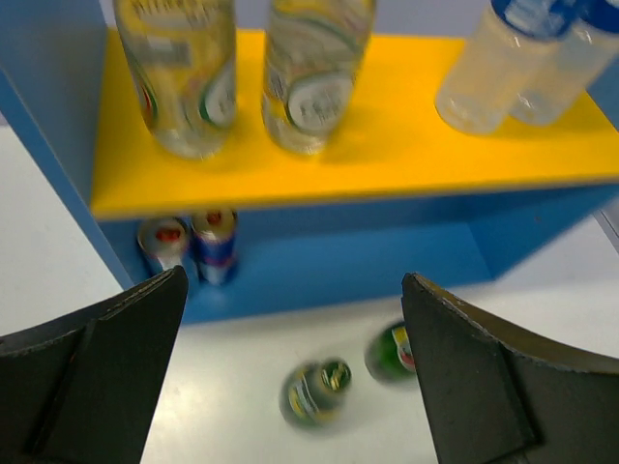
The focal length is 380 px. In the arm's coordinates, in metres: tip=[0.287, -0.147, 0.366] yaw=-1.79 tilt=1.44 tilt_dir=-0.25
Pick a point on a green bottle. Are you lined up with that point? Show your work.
Green bottle: at (390, 362)
Going straight down, the gripper lands at: (242, 406)
Offset right in the picture ~ 0.158 m
Offset up in the picture ~ 0.041 m
Picture right, in the arm's axes = (cos(yaw), sin(yaw)) = (cos(-1.79), sin(-1.79)) = (-0.217, -0.976)
Picture up, in the arm's axes = (-sin(yaw), cos(yaw)) = (0.976, -0.217)
Move = offset right * picture right + offset up * picture up = 0.158 * (-0.217, -0.976) + 0.041 * (0.976, -0.217) = (0.006, -0.163) m
Goal = tip + move = (0.287, -0.147) + (0.006, -0.163) = (0.293, -0.310) m
Distance to move = sqrt(0.006**2 + (-0.163)**2) = 0.163 m
Lined up (within 0.02 m)? 0.163 >= 0.02, so no
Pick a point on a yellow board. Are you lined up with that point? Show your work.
Yellow board: at (394, 149)
Going straight down, the gripper lands at: (242, 406)
Offset right in the picture ~ 0.095 m
Offset up in the picture ~ 0.168 m
Picture right, in the arm's axes = (cos(yaw), sin(yaw)) = (cos(-1.79), sin(-1.79)) = (-0.217, -0.976)
Picture up, in the arm's axes = (-sin(yaw), cos(yaw)) = (0.976, -0.217)
Move = offset right * picture right + offset up * picture up = 0.095 * (-0.217, -0.976) + 0.168 * (0.976, -0.217) = (0.143, -0.129) m
Goal = tip + move = (0.287, -0.147) + (0.143, -0.129) = (0.430, -0.276) m
Distance to move = sqrt(0.143**2 + (-0.129)**2) = 0.193 m
Lined up (within 0.02 m)? 0.193 >= 0.02, so no
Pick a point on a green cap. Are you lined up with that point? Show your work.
Green cap: at (336, 374)
Going straight down, the gripper lands at: (242, 406)
Offset right in the picture ~ 0.066 m
Offset up in the picture ~ 0.003 m
Picture right, in the arm's axes = (cos(yaw), sin(yaw)) = (cos(-1.79), sin(-1.79)) = (-0.217, -0.976)
Picture up, in the arm's axes = (-sin(yaw), cos(yaw)) = (0.976, -0.217)
Move = offset right * picture right + offset up * picture up = 0.066 * (-0.217, -0.976) + 0.003 * (0.976, -0.217) = (-0.011, -0.065) m
Goal = tip + move = (0.287, -0.147) + (-0.011, -0.065) = (0.276, -0.212) m
Distance to move = sqrt((-0.011)**2 + (-0.065)**2) = 0.066 m
Lined up (within 0.02 m)? 0.066 >= 0.02, so no
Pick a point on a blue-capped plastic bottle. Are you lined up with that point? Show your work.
Blue-capped plastic bottle: at (518, 33)
Going straight down, the gripper lands at: (242, 406)
Offset right in the picture ~ 0.158 m
Offset up in the picture ~ 0.207 m
Picture right, in the arm's axes = (cos(yaw), sin(yaw)) = (cos(-1.79), sin(-1.79)) = (-0.217, -0.976)
Picture up, in the arm's axes = (-sin(yaw), cos(yaw)) = (0.976, -0.217)
Move = offset right * picture right + offset up * picture up = 0.158 * (-0.217, -0.976) + 0.207 * (0.976, -0.217) = (0.168, -0.199) m
Goal = tip + move = (0.287, -0.147) + (0.168, -0.199) = (0.455, -0.346) m
Distance to move = sqrt(0.168**2 + (-0.199)**2) = 0.260 m
Lined up (within 0.02 m)? 0.260 >= 0.02, so no
